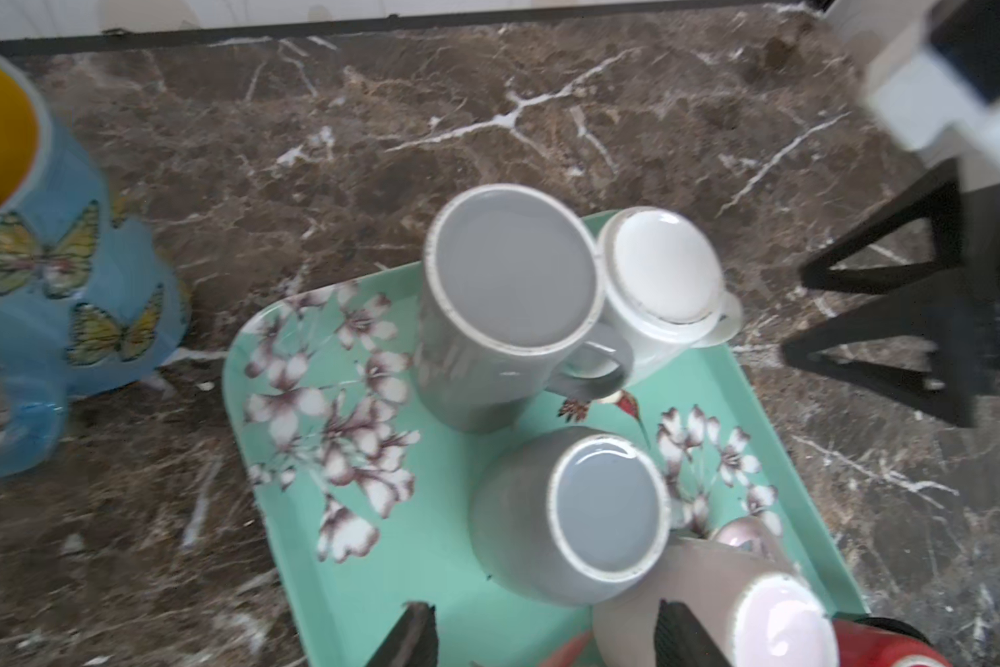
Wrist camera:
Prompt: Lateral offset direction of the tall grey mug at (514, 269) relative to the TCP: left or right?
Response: left

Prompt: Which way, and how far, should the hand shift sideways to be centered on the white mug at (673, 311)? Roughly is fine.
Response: right: 0.07 m

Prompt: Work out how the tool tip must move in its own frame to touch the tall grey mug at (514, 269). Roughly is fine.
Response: left: 0.01 m / up: 0.04 m / forward: 0.12 m

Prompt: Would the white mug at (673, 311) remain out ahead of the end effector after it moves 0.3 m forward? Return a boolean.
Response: false

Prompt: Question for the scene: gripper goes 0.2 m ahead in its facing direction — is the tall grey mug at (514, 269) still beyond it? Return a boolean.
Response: false

